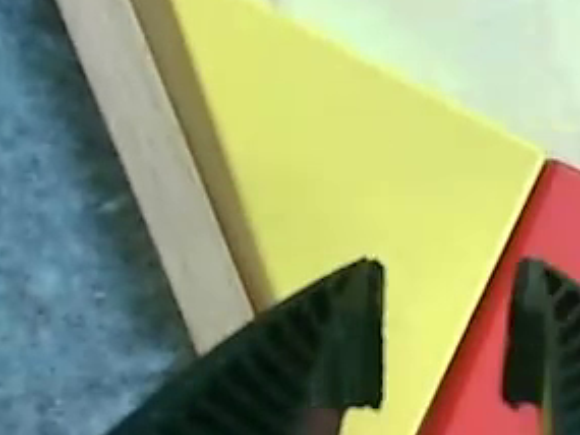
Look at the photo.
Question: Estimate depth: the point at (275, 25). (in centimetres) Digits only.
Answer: 14.3

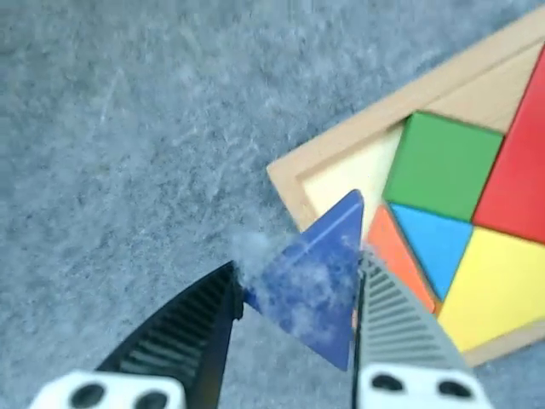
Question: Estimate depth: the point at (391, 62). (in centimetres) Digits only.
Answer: 15.3

